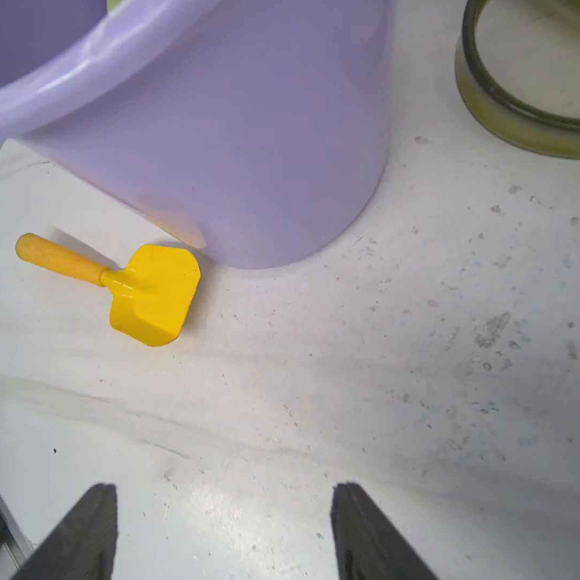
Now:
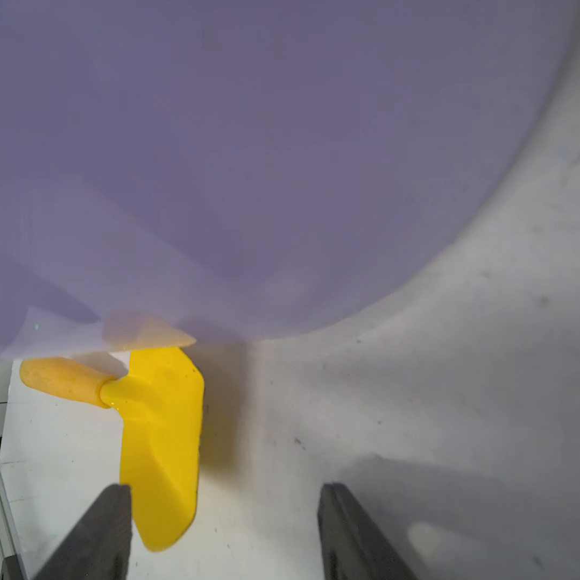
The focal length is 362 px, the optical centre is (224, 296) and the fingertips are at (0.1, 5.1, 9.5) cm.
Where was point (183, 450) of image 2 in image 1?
[172, 314]
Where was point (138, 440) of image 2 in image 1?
[129, 310]
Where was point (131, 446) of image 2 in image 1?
[121, 309]
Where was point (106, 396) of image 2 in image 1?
[106, 278]
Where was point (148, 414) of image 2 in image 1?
[142, 297]
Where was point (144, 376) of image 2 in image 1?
[140, 271]
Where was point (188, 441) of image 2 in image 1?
[177, 310]
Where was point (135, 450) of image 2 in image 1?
[126, 315]
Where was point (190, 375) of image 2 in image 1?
[189, 274]
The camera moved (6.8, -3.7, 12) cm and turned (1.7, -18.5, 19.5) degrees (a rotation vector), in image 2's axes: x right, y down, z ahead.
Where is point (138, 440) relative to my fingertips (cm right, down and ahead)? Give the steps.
Same point in image 1: (129, 310)
Lens distortion: small
With the camera's turn undone = (129, 310) rotated by (-1.7, 18.5, -19.5) degrees = (257, 331)
Disparity in x = 257 - 138 = 119 px
Pixels from centre = 257 - 224 = 33 px
Depth = (focal length · move right - pixels from centre · move ahead) / disparity = (362 · 6.8 - 33 · 12) / 119 = (2461.6 - 396) / 119 = 2065.6 / 119 = 17.4 cm
Right of the camera ≈ -4.1 cm
Down from the camera ≈ 6.4 cm
From the fingertips = (right, down, depth) - fingertips = (-4.1, 6.4, 17.4) - (0.1, 5.1, 9.5) = (-4.2, 1.3, 7.9) cm
Between the fingers? no
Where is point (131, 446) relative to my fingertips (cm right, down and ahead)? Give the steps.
Same point in image 1: (121, 309)
Lens distortion: small
With the camera's turn undone = (121, 309) rotated by (-1.7, 18.5, -19.5) degrees = (250, 332)
Disparity in x = 250 - 131 = 119 px
Pixels from centre = 250 - 224 = 26 px
Depth = (focal length · move right - pixels from centre · move ahead) / disparity = (362 · 6.8 - 26 · 12) / 119 = (2461.6 - 312) / 119 = 2149.6 / 119 = 18.1 cm
Right of the camera ≈ -4.6 cm
Down from the camera ≈ 7.0 cm
From the fingertips = (right, down, depth) - fingertips = (-4.6, 7.0, 18.1) - (0.1, 5.1, 9.5) = (-4.7, 1.9, 8.6) cm
Between the fingers? no
